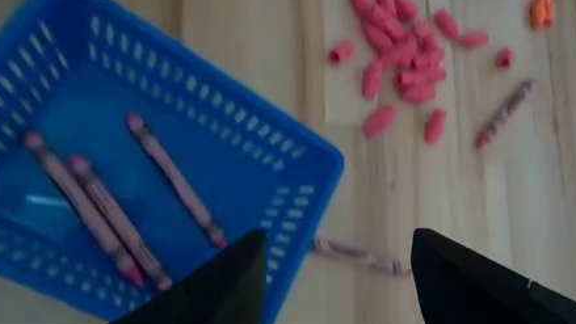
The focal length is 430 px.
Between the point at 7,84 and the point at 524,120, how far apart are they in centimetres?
35.8

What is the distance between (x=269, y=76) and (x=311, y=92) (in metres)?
0.030

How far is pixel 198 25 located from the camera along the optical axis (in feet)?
0.845

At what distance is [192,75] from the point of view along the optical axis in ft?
0.662

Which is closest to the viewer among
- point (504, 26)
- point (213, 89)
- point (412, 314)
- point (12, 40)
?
point (12, 40)

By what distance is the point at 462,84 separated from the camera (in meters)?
0.331

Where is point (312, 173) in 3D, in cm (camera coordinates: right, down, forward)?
(1.3, 0.6, 22.2)

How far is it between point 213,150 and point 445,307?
0.180 m

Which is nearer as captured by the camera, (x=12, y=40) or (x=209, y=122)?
(x=12, y=40)

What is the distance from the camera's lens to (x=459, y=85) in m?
0.329

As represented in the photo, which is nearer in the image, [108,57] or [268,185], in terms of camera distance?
[108,57]

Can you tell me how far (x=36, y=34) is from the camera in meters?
0.181

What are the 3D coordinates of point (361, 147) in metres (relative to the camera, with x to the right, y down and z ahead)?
(0.050, -0.010, 0.286)

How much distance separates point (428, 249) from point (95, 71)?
19.9cm

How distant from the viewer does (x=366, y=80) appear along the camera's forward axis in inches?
11.51

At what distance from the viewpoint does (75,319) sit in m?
0.208

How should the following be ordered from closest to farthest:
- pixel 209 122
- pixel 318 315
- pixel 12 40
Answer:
pixel 12 40
pixel 209 122
pixel 318 315

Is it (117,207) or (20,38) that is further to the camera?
(117,207)

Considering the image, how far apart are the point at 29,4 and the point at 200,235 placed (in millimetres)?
131

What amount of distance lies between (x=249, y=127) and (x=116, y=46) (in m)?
0.074

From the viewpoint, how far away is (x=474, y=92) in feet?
1.097

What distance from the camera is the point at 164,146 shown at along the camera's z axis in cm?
23.4

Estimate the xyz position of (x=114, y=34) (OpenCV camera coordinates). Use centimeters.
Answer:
(-7.9, -5.8, 19.8)
